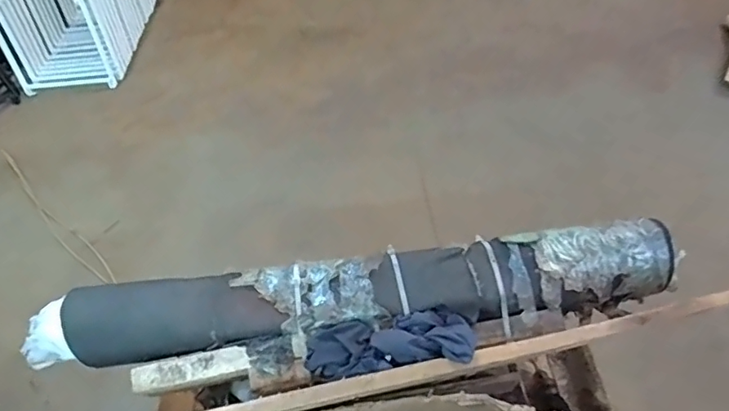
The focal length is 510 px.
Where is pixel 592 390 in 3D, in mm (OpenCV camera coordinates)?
(372, 301, 842)

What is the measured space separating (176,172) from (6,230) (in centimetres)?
71.7

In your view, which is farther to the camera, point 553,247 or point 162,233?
point 162,233

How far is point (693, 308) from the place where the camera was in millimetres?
694

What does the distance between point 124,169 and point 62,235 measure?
1.314ft

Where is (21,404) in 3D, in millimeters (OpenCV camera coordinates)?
(-1045, 607, 1566)

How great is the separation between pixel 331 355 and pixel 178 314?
0.735 feet

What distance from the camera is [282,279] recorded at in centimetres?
76.0

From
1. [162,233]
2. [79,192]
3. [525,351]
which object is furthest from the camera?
[79,192]

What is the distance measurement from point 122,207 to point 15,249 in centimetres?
43.9

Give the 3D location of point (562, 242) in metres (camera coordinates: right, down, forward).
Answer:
(0.296, 0.055, 0.768)

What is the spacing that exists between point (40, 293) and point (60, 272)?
9.8 cm

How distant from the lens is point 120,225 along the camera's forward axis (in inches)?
80.81

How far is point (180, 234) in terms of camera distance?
1.891 meters

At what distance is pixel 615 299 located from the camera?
772 millimetres

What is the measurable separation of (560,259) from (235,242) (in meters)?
1.279

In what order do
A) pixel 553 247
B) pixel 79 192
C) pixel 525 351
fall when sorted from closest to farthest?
pixel 525 351
pixel 553 247
pixel 79 192

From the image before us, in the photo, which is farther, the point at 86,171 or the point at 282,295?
the point at 86,171

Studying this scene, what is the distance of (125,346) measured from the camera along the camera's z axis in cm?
74.3

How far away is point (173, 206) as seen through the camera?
6.644 ft

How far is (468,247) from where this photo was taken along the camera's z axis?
771 mm

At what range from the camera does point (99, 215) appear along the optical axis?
6.947 ft

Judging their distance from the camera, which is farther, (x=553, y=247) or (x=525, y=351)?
(x=553, y=247)
